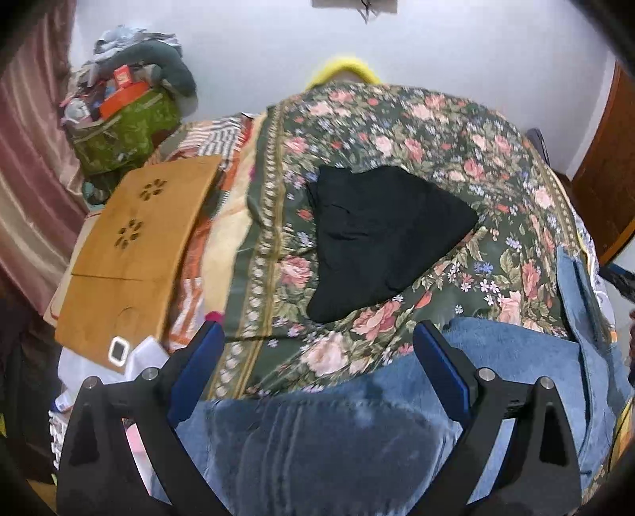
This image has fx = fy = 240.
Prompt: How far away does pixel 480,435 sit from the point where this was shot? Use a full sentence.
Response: The image puts pixel 480,435 at a depth of 4.0 centimetres.

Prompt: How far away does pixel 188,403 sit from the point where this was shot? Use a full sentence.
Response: The image puts pixel 188,403 at a depth of 6.8 centimetres.

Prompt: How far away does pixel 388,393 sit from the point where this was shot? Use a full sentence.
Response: The image puts pixel 388,393 at a depth of 17.5 centimetres.

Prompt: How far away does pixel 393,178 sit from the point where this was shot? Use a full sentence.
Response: The image puts pixel 393,178 at a depth of 41.0 centimetres.

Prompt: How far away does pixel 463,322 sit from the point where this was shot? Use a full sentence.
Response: The image puts pixel 463,322 at a depth of 19.6 centimetres.

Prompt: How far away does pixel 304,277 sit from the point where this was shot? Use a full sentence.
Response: The image puts pixel 304,277 at a depth of 34.4 centimetres.

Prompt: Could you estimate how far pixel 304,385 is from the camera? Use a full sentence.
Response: In camera coordinates, pixel 304,385 has a depth of 23.7 centimetres.

